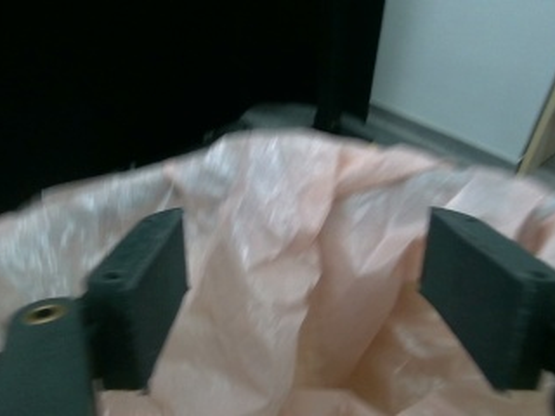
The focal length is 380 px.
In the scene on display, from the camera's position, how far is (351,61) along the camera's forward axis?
1.489 m

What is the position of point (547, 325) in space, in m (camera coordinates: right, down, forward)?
(0.049, 0.021, 0.069)

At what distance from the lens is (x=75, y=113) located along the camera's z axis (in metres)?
1.193

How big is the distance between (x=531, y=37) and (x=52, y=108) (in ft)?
5.018

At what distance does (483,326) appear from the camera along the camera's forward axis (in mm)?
79

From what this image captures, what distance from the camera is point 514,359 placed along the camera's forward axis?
7.1 cm

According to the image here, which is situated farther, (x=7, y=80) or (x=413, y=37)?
(x=413, y=37)

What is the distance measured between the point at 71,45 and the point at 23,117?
256 millimetres

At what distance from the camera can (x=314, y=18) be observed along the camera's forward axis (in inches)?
56.87

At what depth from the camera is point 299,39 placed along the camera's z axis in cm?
152.9

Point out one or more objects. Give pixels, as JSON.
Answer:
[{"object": "pink bag", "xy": [288, 286]}]

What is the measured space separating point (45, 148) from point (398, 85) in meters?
1.412

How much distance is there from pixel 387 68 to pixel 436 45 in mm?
249

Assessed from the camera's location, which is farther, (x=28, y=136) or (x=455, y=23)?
(x=455, y=23)

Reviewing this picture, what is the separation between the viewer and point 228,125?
164.4cm

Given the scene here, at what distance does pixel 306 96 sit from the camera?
169.1cm

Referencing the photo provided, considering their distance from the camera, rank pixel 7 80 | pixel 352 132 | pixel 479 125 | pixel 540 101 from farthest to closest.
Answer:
pixel 352 132 → pixel 479 125 → pixel 540 101 → pixel 7 80

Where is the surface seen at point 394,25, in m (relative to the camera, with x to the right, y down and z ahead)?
(0.483, -0.755, 1.553)
